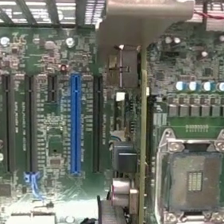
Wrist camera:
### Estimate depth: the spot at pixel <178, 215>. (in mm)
301mm, roughly.

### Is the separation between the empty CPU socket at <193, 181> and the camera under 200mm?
No

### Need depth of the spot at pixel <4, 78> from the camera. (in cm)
27.3cm or so.

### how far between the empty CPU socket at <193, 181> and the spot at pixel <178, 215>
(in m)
That's roughly 0.036m.

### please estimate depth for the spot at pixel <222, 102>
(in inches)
Roughly 11.9in from the viewpoint.

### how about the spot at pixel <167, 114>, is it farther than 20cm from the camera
Yes

